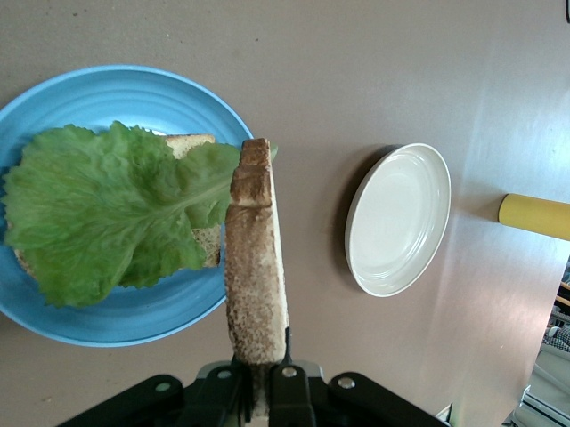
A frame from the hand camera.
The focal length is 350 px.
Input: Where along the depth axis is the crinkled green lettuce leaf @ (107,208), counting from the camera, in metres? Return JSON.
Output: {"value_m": 0.217}
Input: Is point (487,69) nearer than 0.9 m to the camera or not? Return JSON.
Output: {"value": true}
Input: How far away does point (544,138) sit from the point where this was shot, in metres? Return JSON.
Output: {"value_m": 0.709}
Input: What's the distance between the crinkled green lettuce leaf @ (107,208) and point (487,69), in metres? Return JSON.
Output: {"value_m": 0.546}
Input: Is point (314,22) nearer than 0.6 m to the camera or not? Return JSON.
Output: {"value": true}
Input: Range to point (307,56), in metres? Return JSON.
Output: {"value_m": 0.318}
